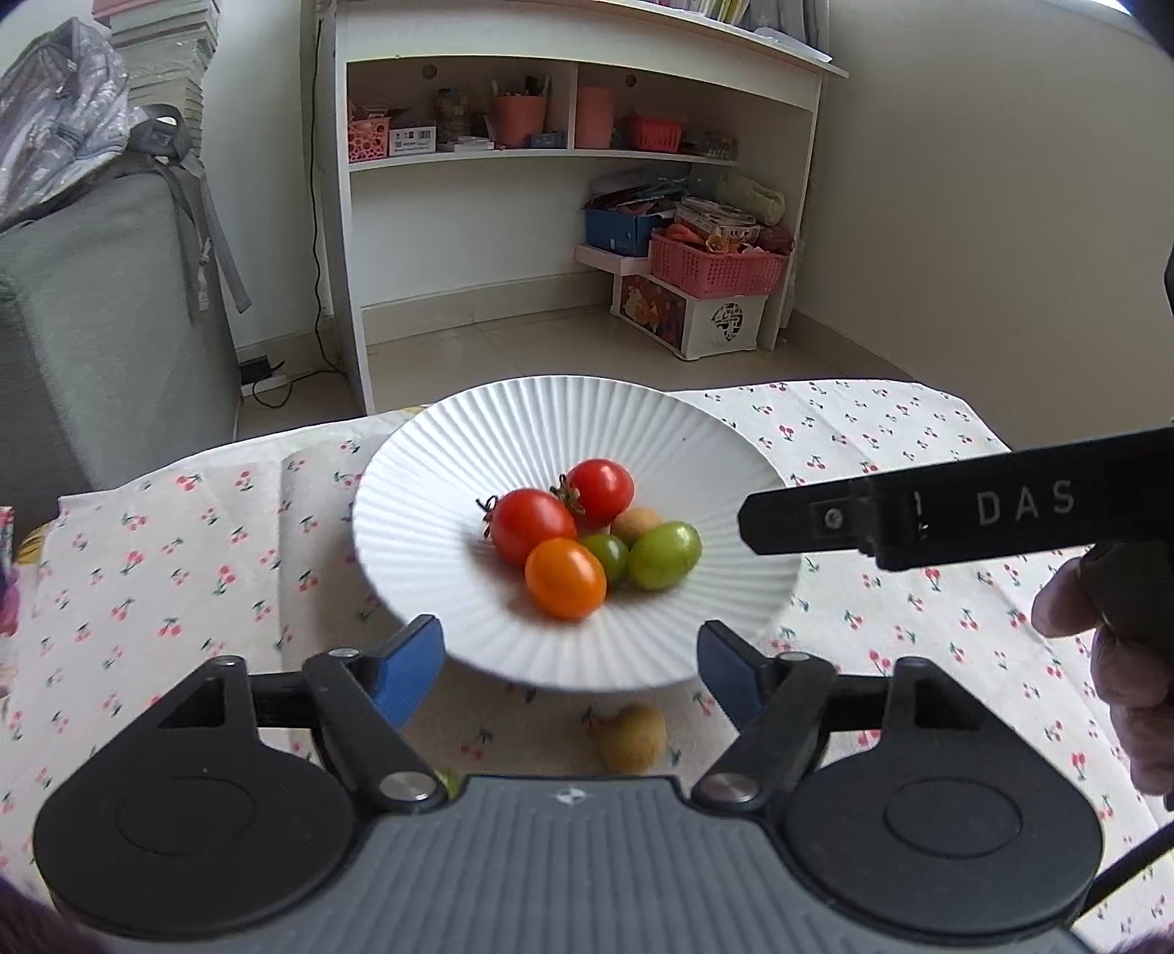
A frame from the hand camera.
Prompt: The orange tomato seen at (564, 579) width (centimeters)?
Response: 3.1

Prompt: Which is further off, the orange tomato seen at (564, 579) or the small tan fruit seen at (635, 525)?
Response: small tan fruit

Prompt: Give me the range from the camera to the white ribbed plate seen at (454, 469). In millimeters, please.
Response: 285

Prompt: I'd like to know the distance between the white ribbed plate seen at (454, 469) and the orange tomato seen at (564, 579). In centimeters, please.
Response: 10.1

